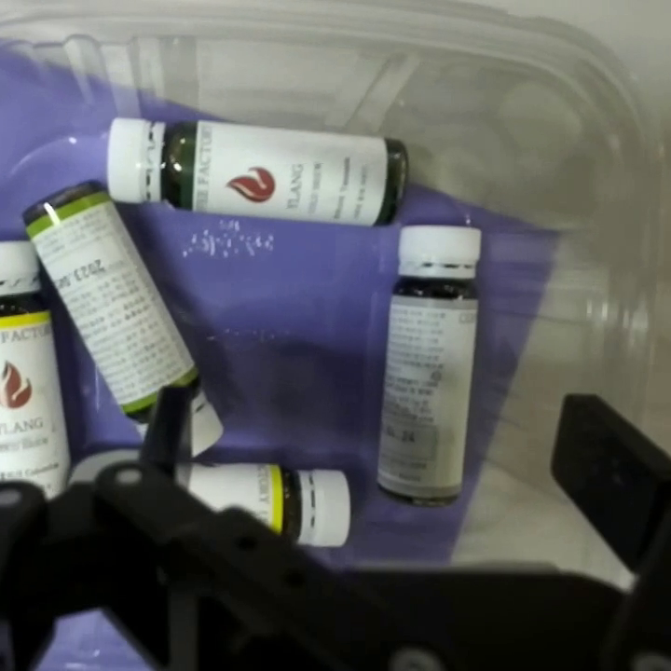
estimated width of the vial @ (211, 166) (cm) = 2.4
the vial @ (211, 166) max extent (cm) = 8.0
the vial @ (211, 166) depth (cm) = 18.1
